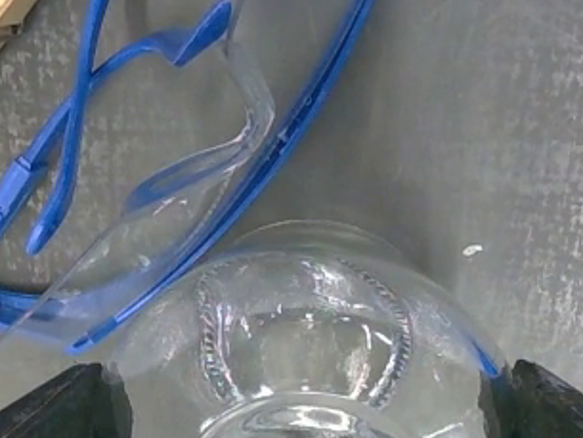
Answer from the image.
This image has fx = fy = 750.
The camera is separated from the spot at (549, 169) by 159 millimeters.
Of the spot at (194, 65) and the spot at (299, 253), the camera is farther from the spot at (194, 65).
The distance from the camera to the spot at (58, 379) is 132 millimeters.
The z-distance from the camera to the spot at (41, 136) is 150 millimeters.
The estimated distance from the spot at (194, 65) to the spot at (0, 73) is 40 millimeters.
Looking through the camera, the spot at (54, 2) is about 149 millimeters away.
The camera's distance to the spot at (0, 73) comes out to 155 millimeters.
